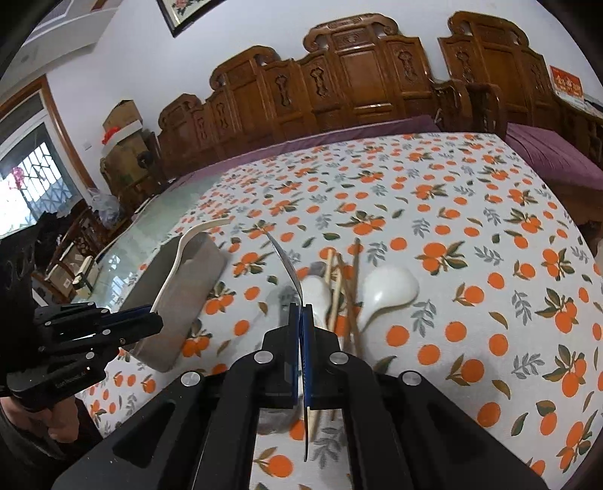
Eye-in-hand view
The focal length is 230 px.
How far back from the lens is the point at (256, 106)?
In this image, the depth of the point at (256, 106) is roughly 1206 mm.

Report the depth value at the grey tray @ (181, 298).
Measured from the camera, the grey tray @ (181, 298) is 262 mm away.

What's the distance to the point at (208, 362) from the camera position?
Looking through the camera, the point at (208, 362) is about 224 mm away.

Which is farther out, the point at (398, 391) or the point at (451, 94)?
Between the point at (398, 391) and the point at (451, 94), the object deeper in the scene is the point at (451, 94).

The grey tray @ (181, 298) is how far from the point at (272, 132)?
The point at (272, 132) and the grey tray @ (181, 298) are 1282 mm apart.

